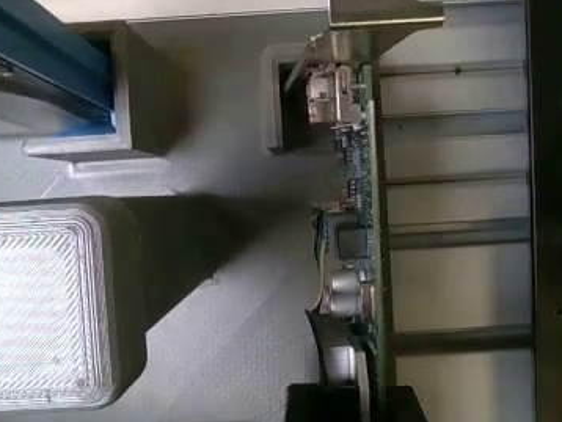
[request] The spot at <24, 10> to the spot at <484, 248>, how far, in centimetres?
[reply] 17cm
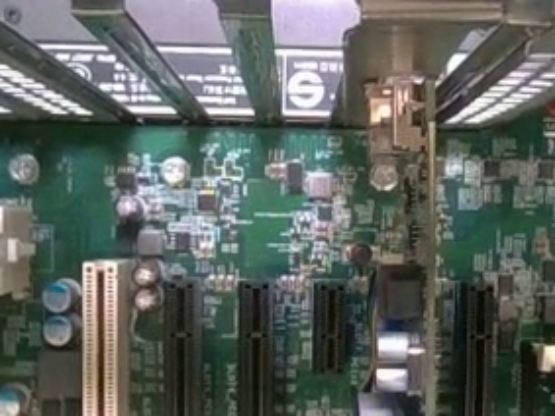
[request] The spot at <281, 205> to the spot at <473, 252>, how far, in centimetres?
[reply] 6cm
